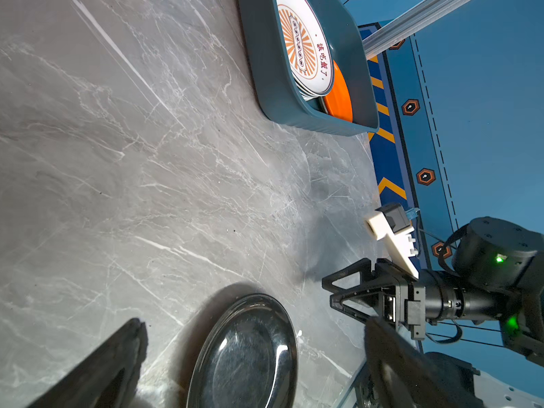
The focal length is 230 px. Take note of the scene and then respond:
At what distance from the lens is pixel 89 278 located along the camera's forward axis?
0.157m

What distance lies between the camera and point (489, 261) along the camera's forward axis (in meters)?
0.266

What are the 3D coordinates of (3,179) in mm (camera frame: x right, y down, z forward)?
(-169, -15, 131)

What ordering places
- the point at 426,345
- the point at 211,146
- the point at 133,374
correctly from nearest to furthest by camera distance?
the point at 133,374 < the point at 211,146 < the point at 426,345

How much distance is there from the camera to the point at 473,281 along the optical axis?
0.933 feet

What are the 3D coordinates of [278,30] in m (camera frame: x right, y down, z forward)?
(0.007, -0.190, 0.265)

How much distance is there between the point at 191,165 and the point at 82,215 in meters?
0.104

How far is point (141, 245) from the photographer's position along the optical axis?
0.613 feet

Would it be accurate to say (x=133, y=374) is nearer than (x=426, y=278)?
Yes

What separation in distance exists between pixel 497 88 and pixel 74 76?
0.840m

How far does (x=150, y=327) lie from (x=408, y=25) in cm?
89.5

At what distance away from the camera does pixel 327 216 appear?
1.433 feet

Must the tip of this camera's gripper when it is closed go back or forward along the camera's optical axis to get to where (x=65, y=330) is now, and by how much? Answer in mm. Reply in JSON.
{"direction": "forward", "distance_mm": 49}

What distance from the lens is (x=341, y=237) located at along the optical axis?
18.32 inches

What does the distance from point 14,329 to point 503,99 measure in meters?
0.903

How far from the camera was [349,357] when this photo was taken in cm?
41.8

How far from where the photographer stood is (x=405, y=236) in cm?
31.9

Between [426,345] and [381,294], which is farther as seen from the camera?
[426,345]

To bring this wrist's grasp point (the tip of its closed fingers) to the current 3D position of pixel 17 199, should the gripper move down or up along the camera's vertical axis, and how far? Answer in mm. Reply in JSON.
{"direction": "up", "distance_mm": 52}

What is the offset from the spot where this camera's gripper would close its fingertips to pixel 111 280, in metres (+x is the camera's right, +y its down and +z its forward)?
(-0.116, 0.005, 0.072)

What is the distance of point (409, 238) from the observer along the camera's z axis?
320 millimetres

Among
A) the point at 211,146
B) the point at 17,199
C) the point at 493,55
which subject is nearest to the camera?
the point at 17,199

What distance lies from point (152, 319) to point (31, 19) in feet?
0.759

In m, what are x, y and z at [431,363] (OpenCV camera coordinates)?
(0.049, 0.046, 0.076)

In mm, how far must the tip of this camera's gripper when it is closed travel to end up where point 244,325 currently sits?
174

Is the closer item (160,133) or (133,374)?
(133,374)

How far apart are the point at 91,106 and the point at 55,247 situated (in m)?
0.105
